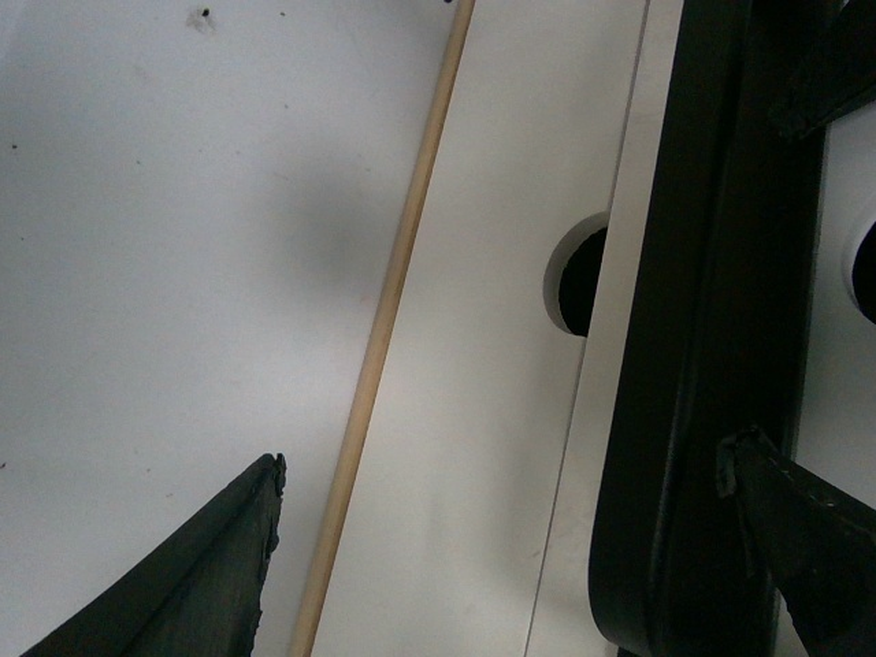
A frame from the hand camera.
Query: which way should the gripper go, right or left, to line up with the handle @ (698, 344)?
Result: Right
Query: After a forward step of 6 inches, would the gripper's fingertips sit beyond the small notch @ (582, 281)? (Y/N)
Result: Y
Query: Compared with the handle @ (698, 344), is the small notch @ (582, 281) farther from the camera or closer to it?
Result: Farther
Query: Does the small notch @ (582, 281) appear to the left of the jaws? (Y/N)
Result: N
